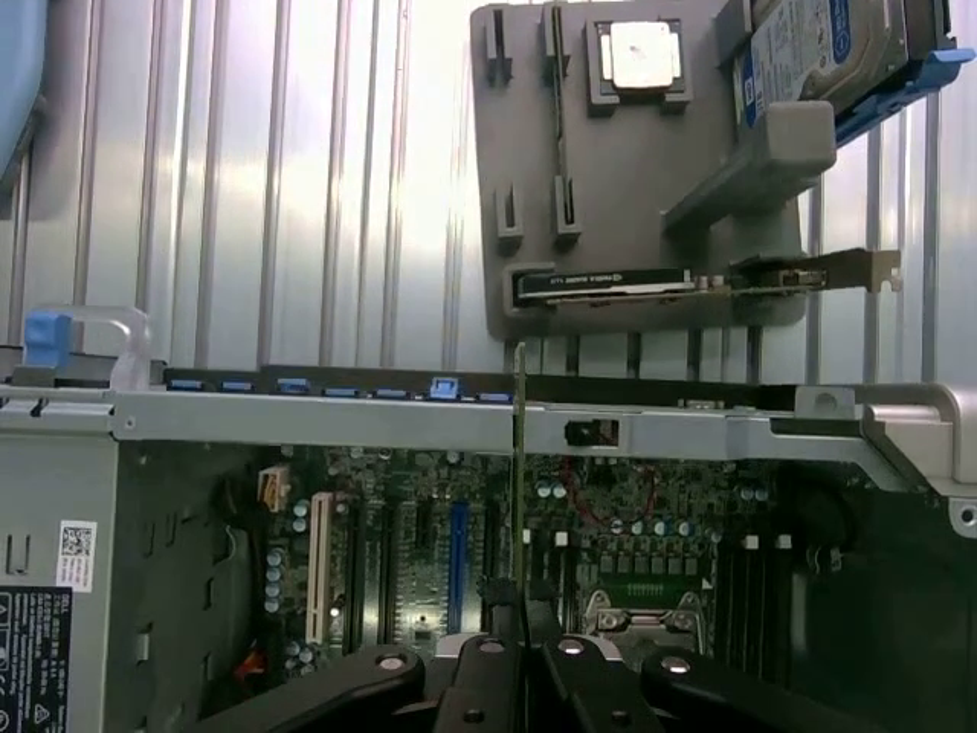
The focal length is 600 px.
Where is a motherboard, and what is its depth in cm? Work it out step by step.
Pixel: (385, 541)
Opposite edges: (265, 565), (776, 540)
Size in the image = √((776 - 265)² + (565 - 540)²) = 512 px
Physical size ≈ 30.5 cm
Depth = focal length · physical size / size in the image = 600 · 30.5 / 512 = 35.7 cm
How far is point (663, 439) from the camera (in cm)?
21.9
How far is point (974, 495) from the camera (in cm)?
22.5
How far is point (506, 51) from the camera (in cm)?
36.8
